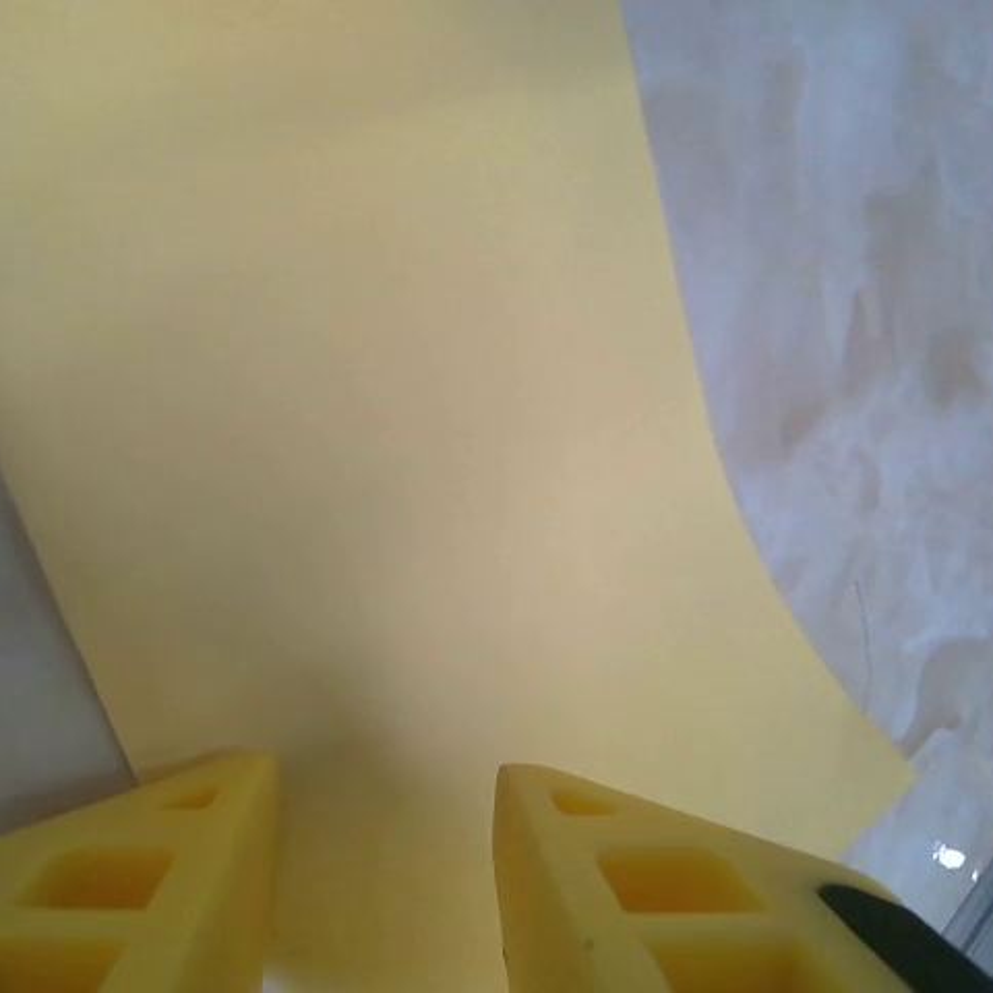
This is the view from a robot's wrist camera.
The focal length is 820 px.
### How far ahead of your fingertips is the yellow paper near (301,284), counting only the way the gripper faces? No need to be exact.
2cm

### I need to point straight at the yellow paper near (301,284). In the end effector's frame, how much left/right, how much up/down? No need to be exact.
Left by 1cm and up by 5cm

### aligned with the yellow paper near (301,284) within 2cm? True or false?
False

